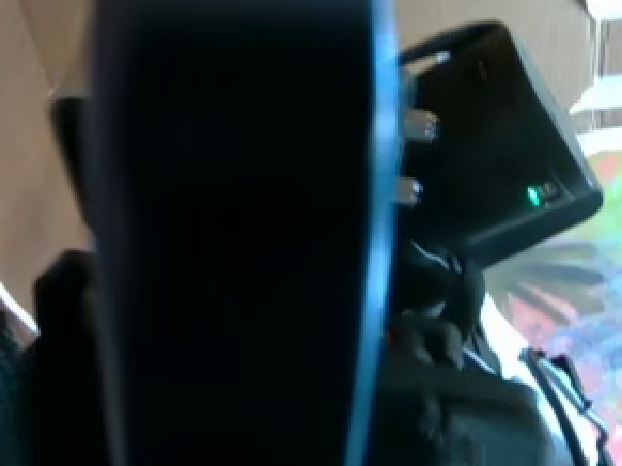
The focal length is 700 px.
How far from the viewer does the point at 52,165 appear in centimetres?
85.3

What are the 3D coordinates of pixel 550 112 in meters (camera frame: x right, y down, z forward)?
(0.066, -0.034, 0.198)

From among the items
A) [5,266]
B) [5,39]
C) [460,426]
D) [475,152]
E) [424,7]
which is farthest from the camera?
[424,7]

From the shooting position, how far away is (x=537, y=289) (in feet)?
4.00

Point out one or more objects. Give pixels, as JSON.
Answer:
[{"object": "phone", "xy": [229, 180]}]

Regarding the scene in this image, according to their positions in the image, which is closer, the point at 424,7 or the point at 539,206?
the point at 539,206

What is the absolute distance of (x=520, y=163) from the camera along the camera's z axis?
20.3 cm

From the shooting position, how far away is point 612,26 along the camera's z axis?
952 millimetres

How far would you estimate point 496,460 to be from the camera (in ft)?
0.45

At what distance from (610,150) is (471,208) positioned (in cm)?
95.2

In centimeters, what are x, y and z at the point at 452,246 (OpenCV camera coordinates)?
(4.3, 0.4, 22.0)

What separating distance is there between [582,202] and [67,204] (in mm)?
776

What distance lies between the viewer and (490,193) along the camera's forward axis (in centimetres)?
20.7

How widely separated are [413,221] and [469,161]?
2.4cm

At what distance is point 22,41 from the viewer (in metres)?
0.82

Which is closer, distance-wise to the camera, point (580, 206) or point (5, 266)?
point (580, 206)

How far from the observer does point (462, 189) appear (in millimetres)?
208

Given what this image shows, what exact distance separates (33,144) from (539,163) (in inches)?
28.39
